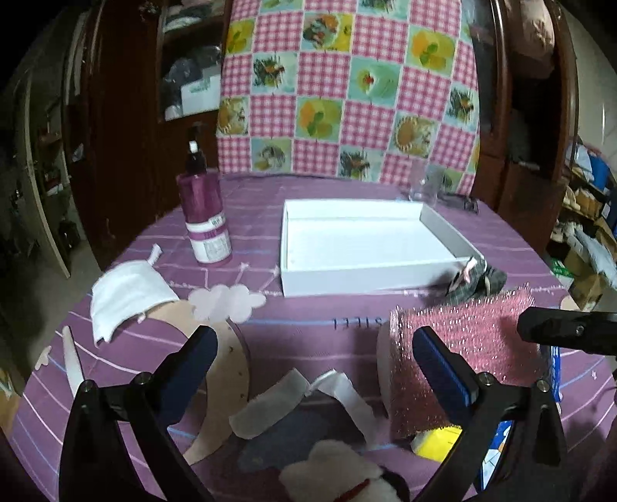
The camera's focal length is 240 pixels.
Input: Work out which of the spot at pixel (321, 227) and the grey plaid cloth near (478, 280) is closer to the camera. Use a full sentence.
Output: Of the two, the spot at pixel (321, 227) and the grey plaid cloth near (478, 280), the one nearest the camera is the grey plaid cloth near (478, 280).
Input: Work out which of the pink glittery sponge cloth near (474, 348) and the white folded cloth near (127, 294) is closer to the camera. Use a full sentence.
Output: Of the two, the pink glittery sponge cloth near (474, 348) and the white folded cloth near (127, 294), the one nearest the camera is the pink glittery sponge cloth.
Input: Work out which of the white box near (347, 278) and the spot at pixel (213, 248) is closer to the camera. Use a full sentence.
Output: Of the two, the white box near (347, 278) and the spot at pixel (213, 248), the one nearest the camera is the white box near (347, 278).
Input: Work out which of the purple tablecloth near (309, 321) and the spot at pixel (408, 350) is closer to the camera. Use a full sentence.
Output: Of the two, the purple tablecloth near (309, 321) and the spot at pixel (408, 350), the one nearest the camera is the spot at pixel (408, 350).
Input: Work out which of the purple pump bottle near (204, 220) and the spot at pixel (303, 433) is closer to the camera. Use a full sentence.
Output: Of the two, the purple pump bottle near (204, 220) and the spot at pixel (303, 433), the one nearest the camera is the spot at pixel (303, 433).
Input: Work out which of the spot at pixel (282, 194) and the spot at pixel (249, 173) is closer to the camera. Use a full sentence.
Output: Of the two, the spot at pixel (282, 194) and the spot at pixel (249, 173), the one nearest the camera is the spot at pixel (282, 194).
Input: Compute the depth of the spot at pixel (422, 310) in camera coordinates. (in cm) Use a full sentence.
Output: Measured from the camera, the spot at pixel (422, 310) is 13.4 cm away.
